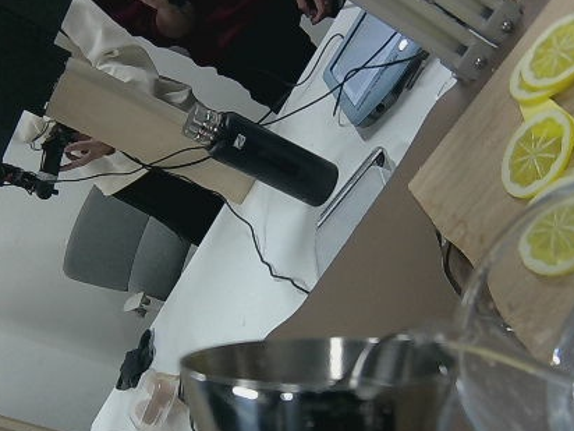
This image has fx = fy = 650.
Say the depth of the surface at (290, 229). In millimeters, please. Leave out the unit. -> 1010
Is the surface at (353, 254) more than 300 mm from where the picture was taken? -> Yes
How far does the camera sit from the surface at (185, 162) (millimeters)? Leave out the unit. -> 1194
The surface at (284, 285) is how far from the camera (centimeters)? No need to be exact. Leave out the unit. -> 95
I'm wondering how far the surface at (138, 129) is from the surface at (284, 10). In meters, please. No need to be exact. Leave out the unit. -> 0.60
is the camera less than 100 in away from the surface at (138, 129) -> Yes
